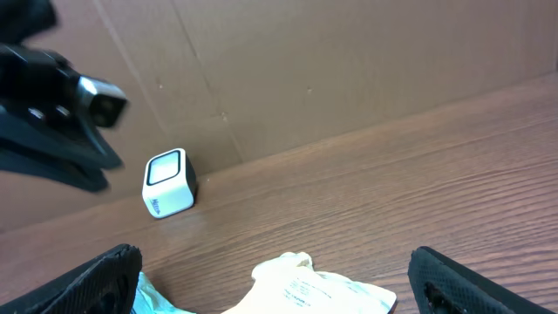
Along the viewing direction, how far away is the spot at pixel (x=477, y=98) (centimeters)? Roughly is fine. 56 cm
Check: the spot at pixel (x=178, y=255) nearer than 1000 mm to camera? yes
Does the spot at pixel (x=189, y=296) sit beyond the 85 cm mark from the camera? no
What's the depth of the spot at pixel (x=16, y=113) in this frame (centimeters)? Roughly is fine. 19 cm
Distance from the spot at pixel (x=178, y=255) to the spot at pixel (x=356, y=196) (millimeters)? 282 mm
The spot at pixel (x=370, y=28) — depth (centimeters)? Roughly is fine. 53 cm
